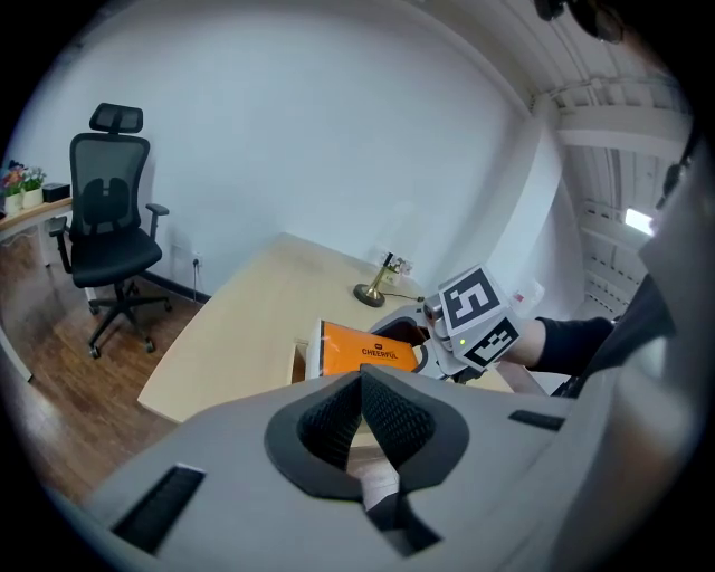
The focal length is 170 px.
distance the spot at pixel [440, 187] to the spot at pixel [456, 356] (millimeters) = 1137
distance to the spot at pixel [456, 356] minus distance to the spot at pixel [375, 373] (millimeters) = 33
which nearer the spot at pixel [412, 225] vs the spot at pixel [440, 187] = spot at pixel [412, 225]
closer to camera (the spot at pixel [282, 146] vs the spot at pixel [411, 412]) = spot at pixel [411, 412]
